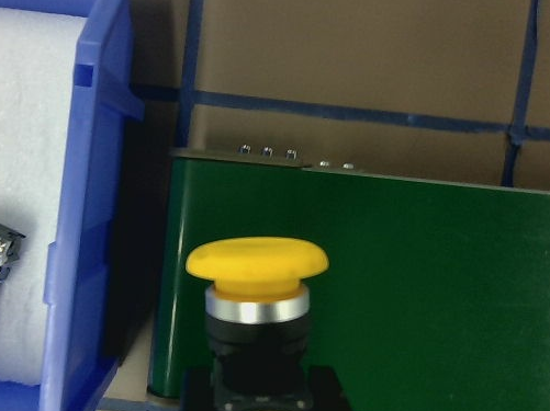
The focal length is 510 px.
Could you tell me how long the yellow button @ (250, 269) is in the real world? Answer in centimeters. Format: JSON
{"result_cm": 3.9}
